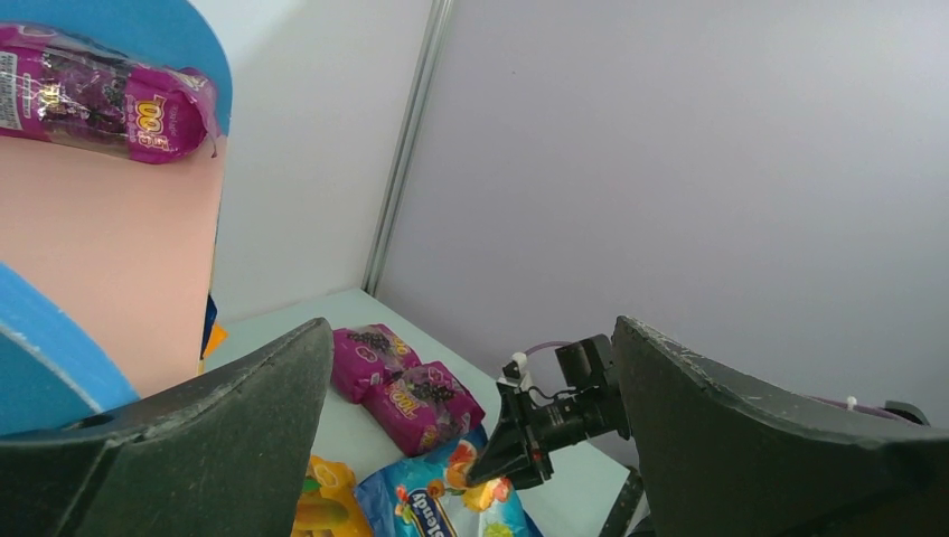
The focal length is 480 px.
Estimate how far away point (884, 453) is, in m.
0.05
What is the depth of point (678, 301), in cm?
80.1
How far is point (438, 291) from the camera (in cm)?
106.7
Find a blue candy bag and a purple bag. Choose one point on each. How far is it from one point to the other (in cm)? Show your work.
Blue candy bag: pixel (420, 502), depth: about 55.3 cm
Purple bag: pixel (87, 100), depth: about 34.8 cm
Difference in the image plane: about 44.9 cm
Depth difference = 55.3 - 34.8 = 20.5 cm
Straight-line distance = sqrt(difference in the image plane^2 + depth difference^2) = sqrt(44.9^2 + 20.5^2) = 49.4 cm
